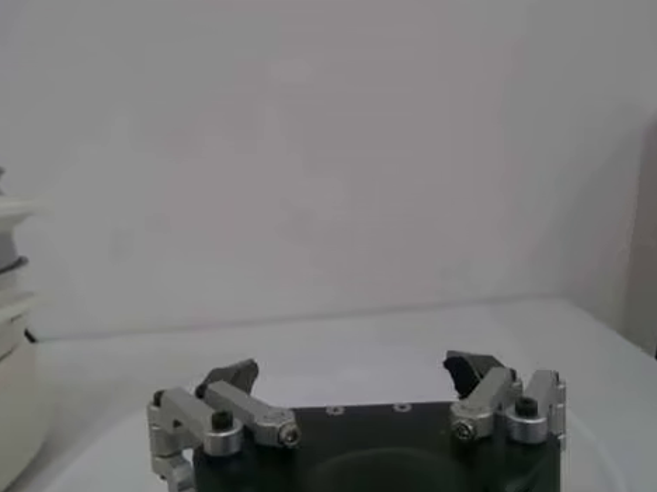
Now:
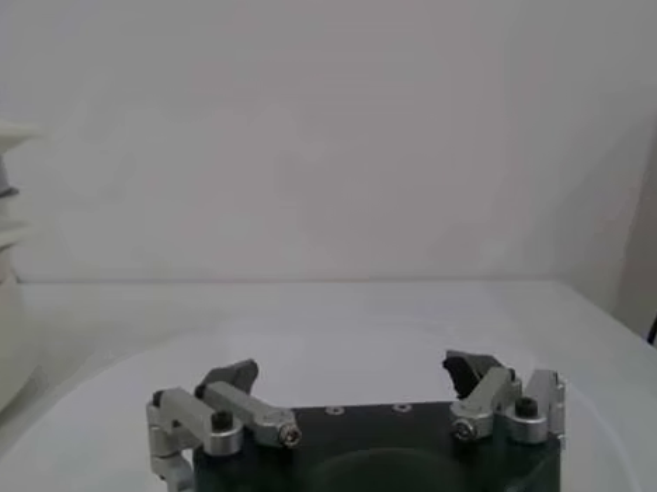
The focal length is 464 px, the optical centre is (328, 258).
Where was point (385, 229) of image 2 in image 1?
[385, 261]
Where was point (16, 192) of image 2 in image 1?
[25, 262]
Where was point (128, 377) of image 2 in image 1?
[138, 433]
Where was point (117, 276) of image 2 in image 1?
[129, 328]
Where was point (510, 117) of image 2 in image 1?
[497, 143]
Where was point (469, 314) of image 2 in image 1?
[474, 341]
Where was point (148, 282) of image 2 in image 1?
[159, 331]
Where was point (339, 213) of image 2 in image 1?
[339, 250]
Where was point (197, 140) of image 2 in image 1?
[197, 192]
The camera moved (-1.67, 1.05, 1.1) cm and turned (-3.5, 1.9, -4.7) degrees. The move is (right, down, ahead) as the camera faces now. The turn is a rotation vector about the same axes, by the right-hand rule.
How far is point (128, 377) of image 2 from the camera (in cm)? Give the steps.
Same point in image 1: (138, 433)
Lens distortion: small
Without the rotation = (138, 433) rotated by (3.5, -1.9, 4.7) degrees = (111, 387)
Disparity in x = 111 - 128 = -17 px
Pixels from centre = 111 - 328 = -217 px
Depth = (focal length * move right - pixels from centre * move ahead) / disparity = (464 * (-1.67) - (-217) * 1.1) / (-17) = (-774.88 - (-238.7)) / (-17) = -536.18 / (-17) = 31.5 cm
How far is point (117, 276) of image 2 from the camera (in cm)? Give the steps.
Same point in image 1: (129, 328)
Lens distortion: small
Without the rotation = (129, 328) rotated by (3.5, -1.9, 4.7) degrees = (108, 283)
Disparity in x = 108 - 117 = -9 px, too small to triangulate
Estimated depth ≈ 62.4 cm
